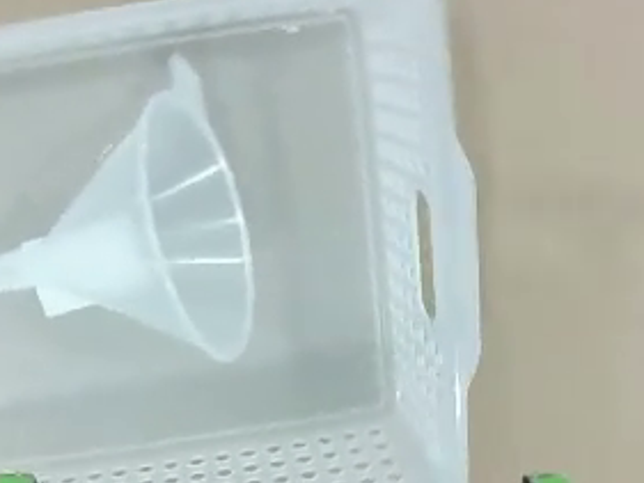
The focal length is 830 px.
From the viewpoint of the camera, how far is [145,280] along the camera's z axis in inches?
13.78

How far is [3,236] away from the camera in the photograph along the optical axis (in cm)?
33.4

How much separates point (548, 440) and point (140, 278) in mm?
224

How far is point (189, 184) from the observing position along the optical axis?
0.343 m

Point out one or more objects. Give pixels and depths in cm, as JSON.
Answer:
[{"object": "funnel", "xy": [147, 234], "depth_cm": 34.5}]

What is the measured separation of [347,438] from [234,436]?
0.052m

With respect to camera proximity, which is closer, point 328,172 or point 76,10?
point 76,10

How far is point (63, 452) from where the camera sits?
364 millimetres

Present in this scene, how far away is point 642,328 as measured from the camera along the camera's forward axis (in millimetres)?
408

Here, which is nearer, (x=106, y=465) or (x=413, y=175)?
(x=413, y=175)

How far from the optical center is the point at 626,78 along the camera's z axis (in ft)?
1.219

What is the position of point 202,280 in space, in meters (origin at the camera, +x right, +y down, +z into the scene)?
(-0.051, 0.017, 0.355)

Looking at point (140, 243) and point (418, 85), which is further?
point (140, 243)

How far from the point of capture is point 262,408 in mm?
376

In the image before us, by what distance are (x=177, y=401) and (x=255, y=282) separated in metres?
0.066

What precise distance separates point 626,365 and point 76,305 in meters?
0.276

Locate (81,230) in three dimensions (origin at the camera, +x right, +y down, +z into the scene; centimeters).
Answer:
(-10.1, -0.5, 33.9)

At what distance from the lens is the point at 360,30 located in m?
0.340
